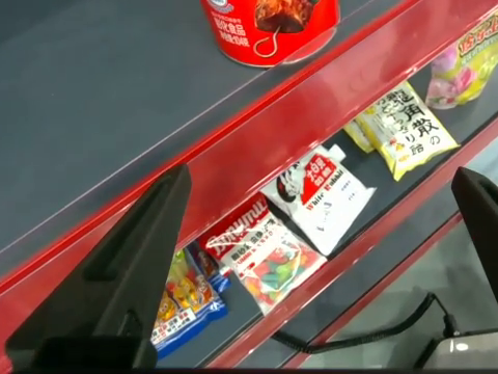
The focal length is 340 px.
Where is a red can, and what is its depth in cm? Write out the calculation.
Location: (265, 29)
Edge pixels: (215, 33), (333, 33)
Span in the image = 333 - 215 = 118 px
Real span ~ 5.6 cm
Distance = focal length * real span / span in the image = 340 * 5.6 / 118 = 16.1 cm
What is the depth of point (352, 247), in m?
0.55
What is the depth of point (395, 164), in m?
0.57
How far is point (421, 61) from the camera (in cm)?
19.6
